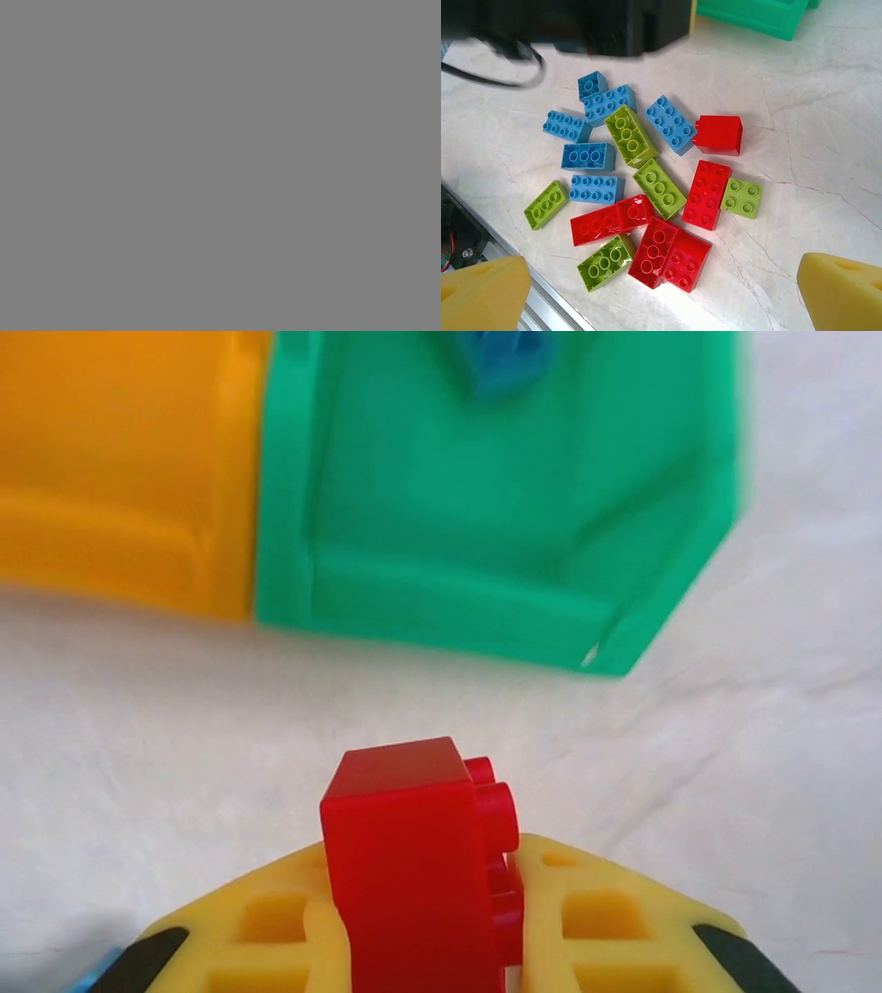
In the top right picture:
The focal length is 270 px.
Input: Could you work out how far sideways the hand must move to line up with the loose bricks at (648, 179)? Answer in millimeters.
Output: Probably 14 millimeters left.
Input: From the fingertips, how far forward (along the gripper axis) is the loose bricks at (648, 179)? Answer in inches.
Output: Around 7.7 inches forward.
